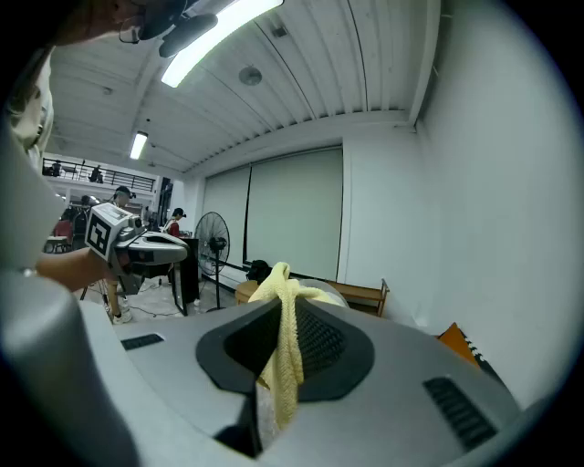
Find the distance between point (330, 151) and the camera. Approx. 2.00 meters.
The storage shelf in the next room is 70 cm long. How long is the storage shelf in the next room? 70 cm
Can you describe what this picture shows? A fisheye view from a gripper holding a yellow cloth in a white-walled room, with another handheld device to the left and people and a fan in the background.
closest to cam between point (328, 225) and point (203, 287)? Point (328, 225).
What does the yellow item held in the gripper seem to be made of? It seems to be made of soft, fluffy fabric, like towelling.
If I'm looking through this camera, how far away is point (360, 194)? Approx. 1.62 meters.
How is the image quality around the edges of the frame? The edges are dark and blurry, with the curved distortion of a wide-angle lens.
Camera-to-standing fan at (211, 243) range? Approx. 1.64 meters.
